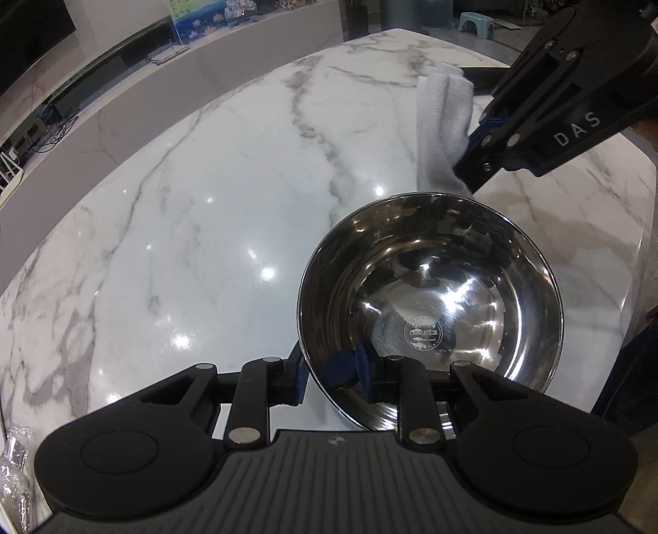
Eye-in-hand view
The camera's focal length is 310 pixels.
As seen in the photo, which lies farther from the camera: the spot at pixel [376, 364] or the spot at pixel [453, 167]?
the spot at pixel [453, 167]
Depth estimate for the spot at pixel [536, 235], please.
around 22 centimetres
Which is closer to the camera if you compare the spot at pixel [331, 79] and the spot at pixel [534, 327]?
the spot at pixel [534, 327]
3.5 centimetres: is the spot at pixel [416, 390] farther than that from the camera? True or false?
true
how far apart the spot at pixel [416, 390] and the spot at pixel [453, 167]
around 12 centimetres
